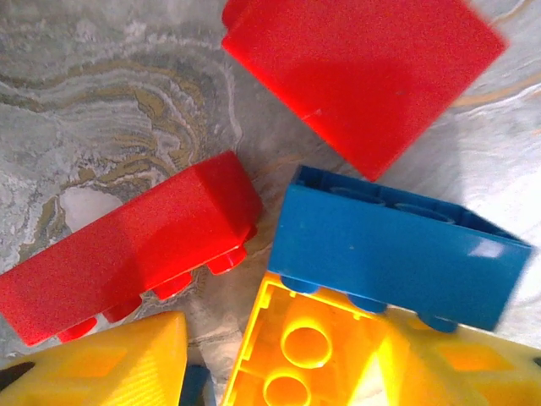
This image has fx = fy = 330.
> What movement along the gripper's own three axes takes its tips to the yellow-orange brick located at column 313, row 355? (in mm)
right: 9 millimeters; down: 1 millimeter; back: 8 millimeters
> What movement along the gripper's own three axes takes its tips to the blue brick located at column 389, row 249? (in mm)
right: 21 millimeters; up: 36 millimeters; back: 15 millimeters
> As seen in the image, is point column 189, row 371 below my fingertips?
yes
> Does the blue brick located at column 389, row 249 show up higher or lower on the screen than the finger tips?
higher
